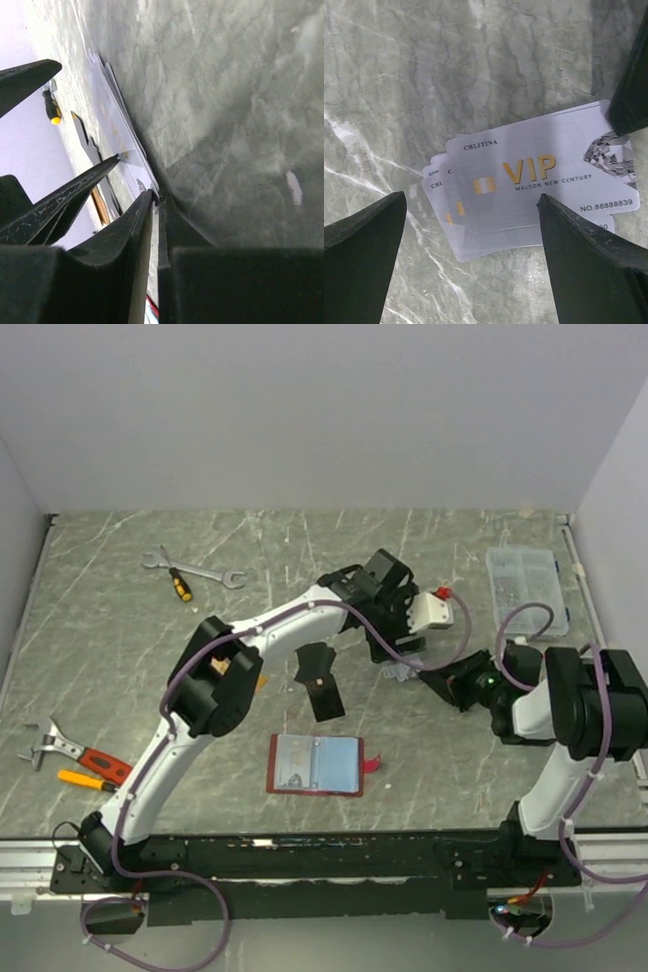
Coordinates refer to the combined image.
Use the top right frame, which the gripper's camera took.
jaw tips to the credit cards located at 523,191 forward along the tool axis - 8 millimetres
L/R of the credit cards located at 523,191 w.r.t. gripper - right
